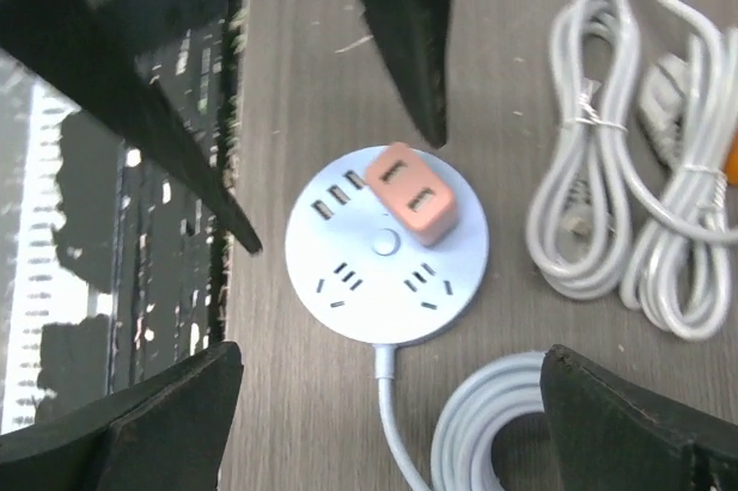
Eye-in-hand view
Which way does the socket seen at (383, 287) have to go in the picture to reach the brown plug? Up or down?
Up

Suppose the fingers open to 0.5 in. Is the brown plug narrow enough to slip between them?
No

